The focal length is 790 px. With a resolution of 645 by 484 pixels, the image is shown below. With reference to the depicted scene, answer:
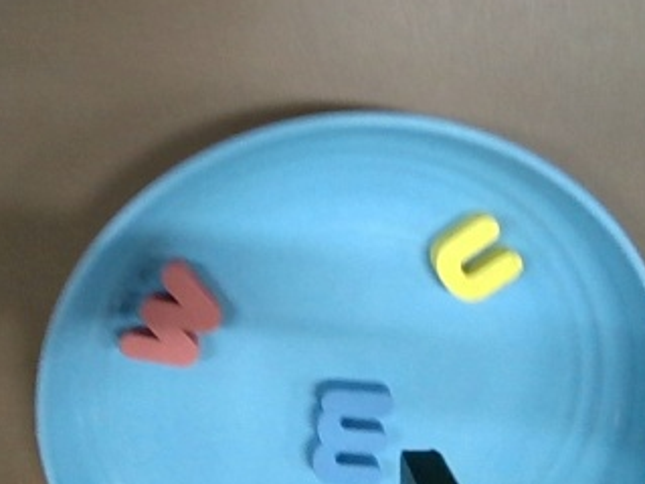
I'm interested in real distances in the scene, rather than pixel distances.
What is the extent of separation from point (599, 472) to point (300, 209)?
0.135 m

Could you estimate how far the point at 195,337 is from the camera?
257mm

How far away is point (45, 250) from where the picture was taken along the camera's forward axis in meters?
0.248

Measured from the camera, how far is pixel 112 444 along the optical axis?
260 millimetres

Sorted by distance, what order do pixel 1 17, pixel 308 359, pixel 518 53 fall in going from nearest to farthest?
pixel 1 17 < pixel 518 53 < pixel 308 359

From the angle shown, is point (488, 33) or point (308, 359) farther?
point (308, 359)

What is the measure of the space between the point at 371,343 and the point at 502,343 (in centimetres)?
4.3

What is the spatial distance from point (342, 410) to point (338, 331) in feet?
0.090

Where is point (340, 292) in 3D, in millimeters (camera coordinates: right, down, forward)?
(5, 16, 258)

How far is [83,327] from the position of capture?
238 millimetres

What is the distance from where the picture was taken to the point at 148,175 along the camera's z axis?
0.798 feet

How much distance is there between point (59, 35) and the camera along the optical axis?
0.226 metres

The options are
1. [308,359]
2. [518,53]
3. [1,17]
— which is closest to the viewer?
[1,17]

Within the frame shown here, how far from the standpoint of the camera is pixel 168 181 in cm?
21.7

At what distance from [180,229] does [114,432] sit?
0.244 ft

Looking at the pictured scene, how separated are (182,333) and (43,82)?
0.091 meters

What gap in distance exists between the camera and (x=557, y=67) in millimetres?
245

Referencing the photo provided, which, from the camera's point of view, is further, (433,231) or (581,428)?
(581,428)

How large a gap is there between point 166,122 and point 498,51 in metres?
0.104

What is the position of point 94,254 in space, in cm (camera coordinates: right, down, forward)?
(-6.6, 0.4, 22.1)

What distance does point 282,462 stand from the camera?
0.906 ft

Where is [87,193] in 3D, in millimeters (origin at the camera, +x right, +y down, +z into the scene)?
(-75, -15, 243)

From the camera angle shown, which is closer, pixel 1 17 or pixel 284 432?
pixel 1 17
